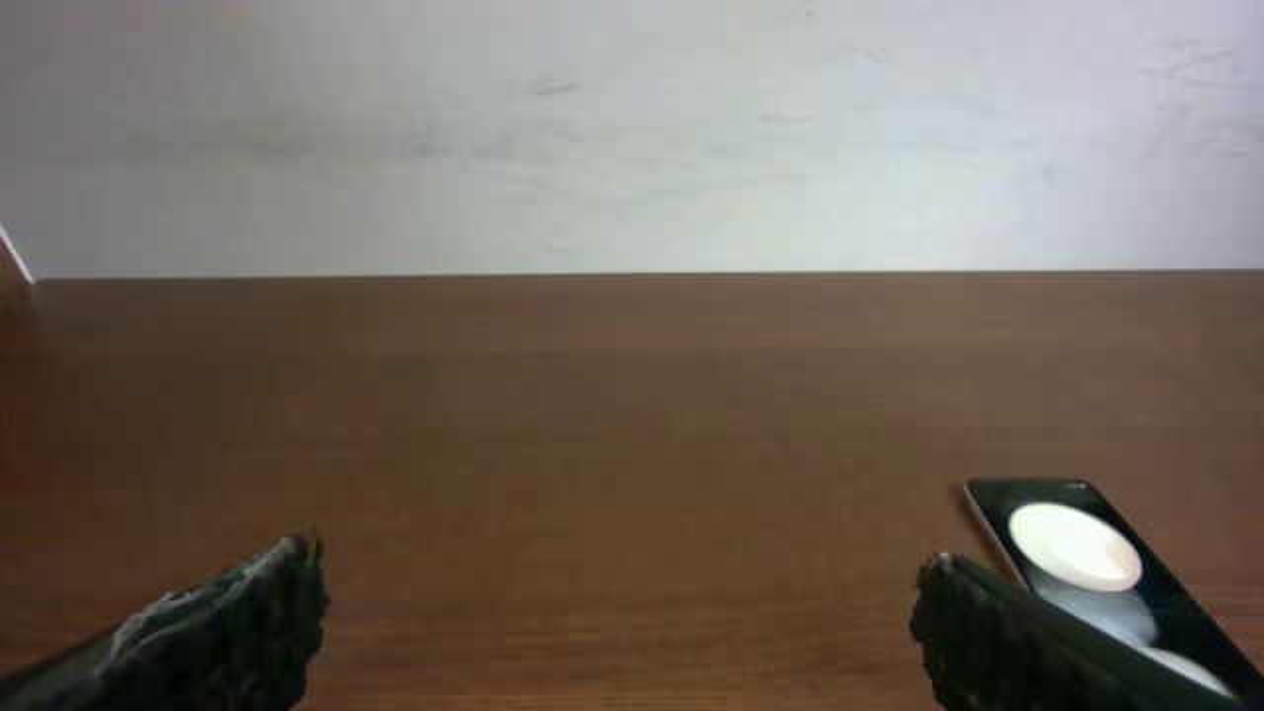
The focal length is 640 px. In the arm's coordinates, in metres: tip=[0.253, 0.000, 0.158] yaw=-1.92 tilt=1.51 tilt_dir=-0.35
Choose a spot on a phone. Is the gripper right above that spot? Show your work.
Phone: at (1120, 591)
Where the gripper would land: below the image
Error right in the image ≈ 0.223 m
Error up in the image ≈ 0.136 m
Image right, in the arm's axes = (cos(yaw), sin(yaw)) = (cos(-1.92), sin(-1.92)) = (-0.342, -0.940)
Image up, in the arm's axes = (-sin(yaw), cos(yaw)) = (0.940, -0.342)
Move = error right × image right + error up × image up = 0.223 × (-0.342, -0.940) + 0.136 × (0.940, -0.342) = (0.052, -0.256) m
Target = tip + move = (0.253, 0.000) + (0.052, -0.256) = (0.305, -0.256) m
Distance to move = √(0.052² + (-0.256)²) = 0.261 m
Lined up (within 0.02 m)? 0.261 ≥ 0.02, so no
